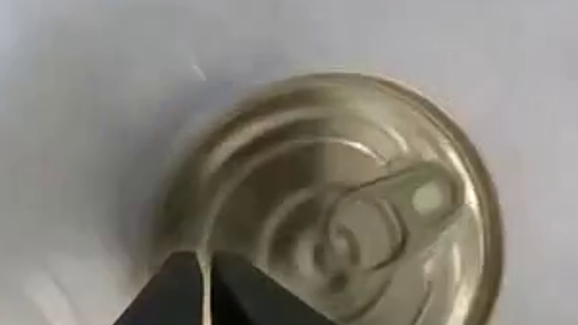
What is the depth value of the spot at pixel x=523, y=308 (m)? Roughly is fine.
0.21 m

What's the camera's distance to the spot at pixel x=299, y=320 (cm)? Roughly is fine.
8 cm

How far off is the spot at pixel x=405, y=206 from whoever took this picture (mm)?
179 mm

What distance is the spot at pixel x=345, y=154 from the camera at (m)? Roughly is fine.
0.17 m

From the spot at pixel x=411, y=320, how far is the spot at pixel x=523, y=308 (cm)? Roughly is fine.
5 cm

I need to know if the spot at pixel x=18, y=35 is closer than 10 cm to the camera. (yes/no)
no

